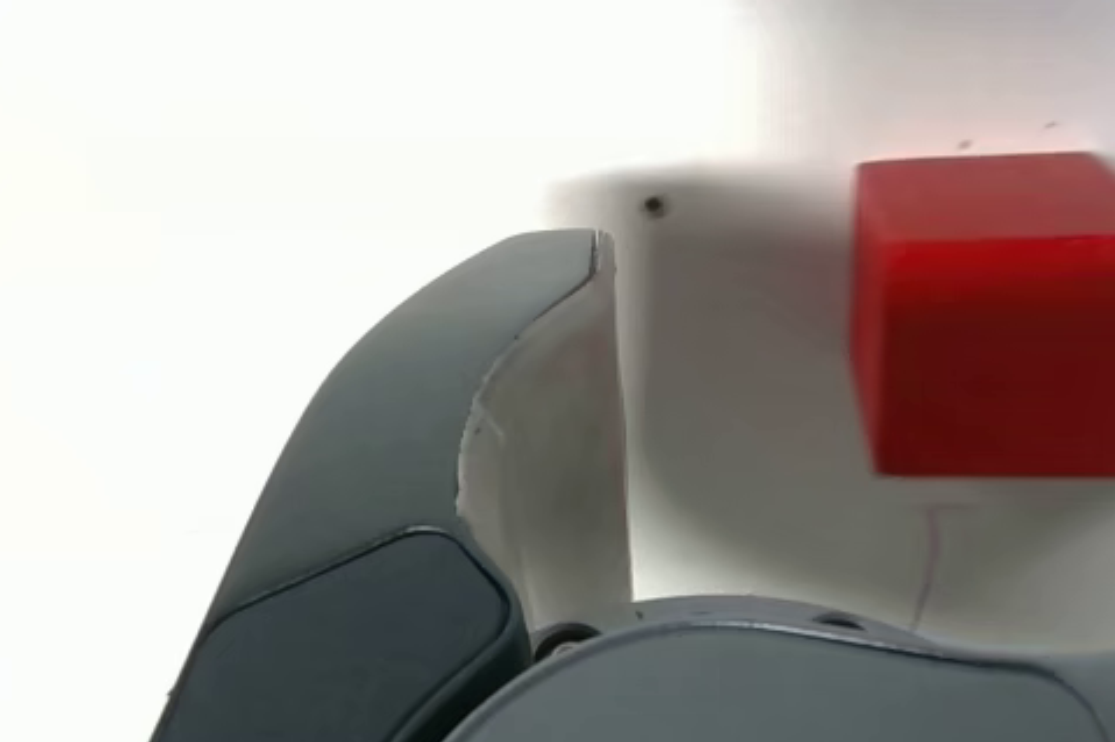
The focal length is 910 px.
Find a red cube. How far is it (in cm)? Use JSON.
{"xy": [1013, 312], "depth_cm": 12.9}
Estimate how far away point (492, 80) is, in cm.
16.5
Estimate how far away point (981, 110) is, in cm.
15.6
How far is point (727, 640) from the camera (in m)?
0.061
